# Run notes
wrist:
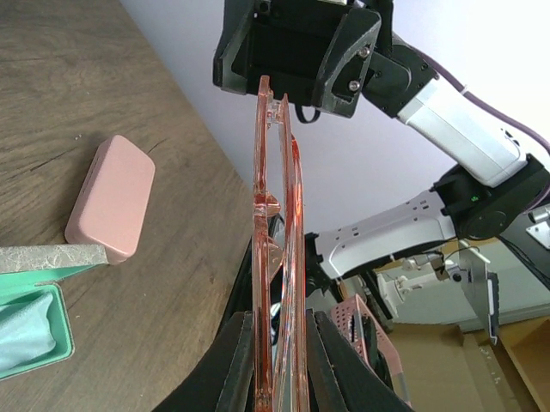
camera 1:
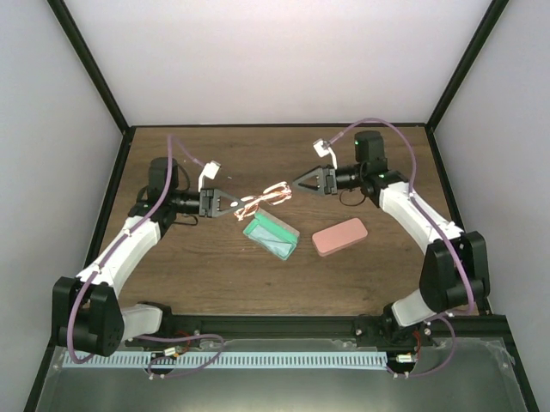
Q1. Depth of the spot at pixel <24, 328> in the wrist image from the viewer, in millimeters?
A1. 265mm

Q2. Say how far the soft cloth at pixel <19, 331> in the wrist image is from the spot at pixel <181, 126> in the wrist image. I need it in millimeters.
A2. 454mm

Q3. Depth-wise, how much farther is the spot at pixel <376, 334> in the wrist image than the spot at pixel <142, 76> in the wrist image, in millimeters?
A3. 278mm

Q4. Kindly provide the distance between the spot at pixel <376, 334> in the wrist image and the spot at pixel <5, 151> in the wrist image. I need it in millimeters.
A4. 848mm

